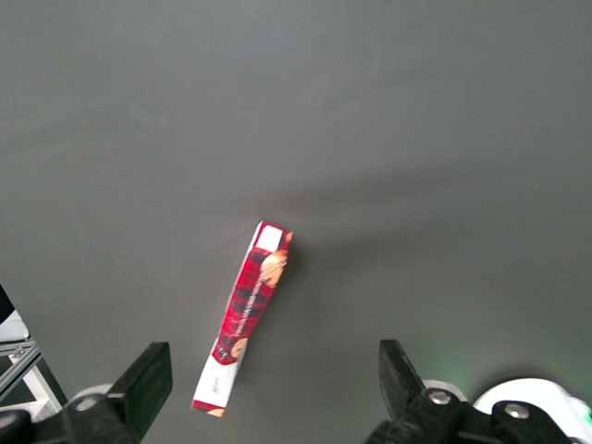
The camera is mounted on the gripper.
1. From where this photo was taken, how far away is the box at [242, 317]?
46.1 cm
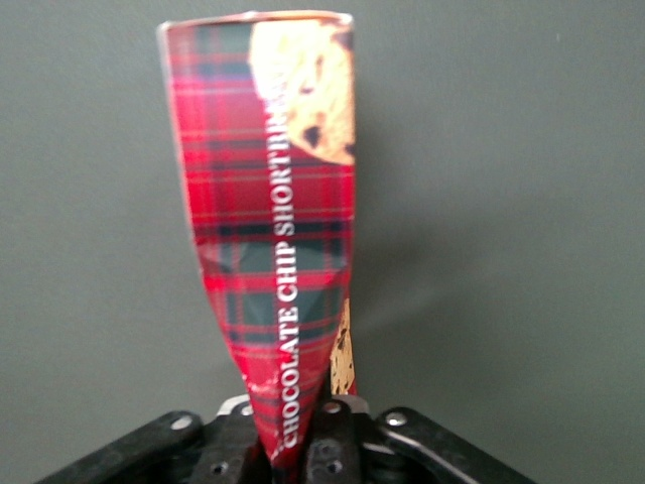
2. From where this photo was taken, how far away is the box at [270, 222]?
8.3 cm
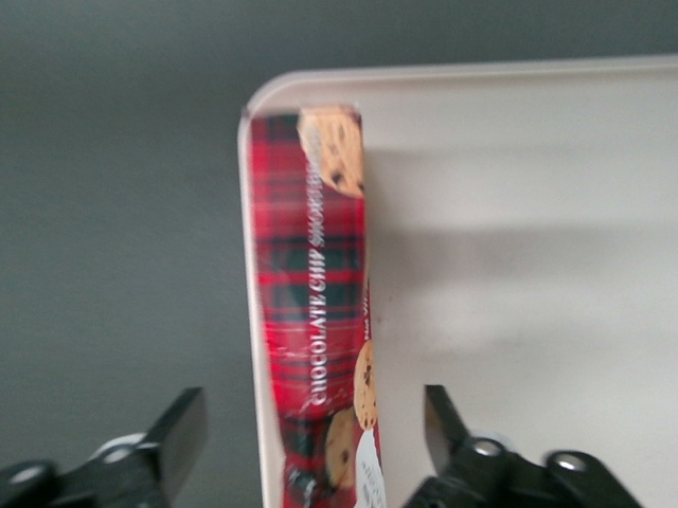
3. From where this photo was taken, how far away is the slim dark-red plaid cookie box at [316, 306]?
13.7 cm
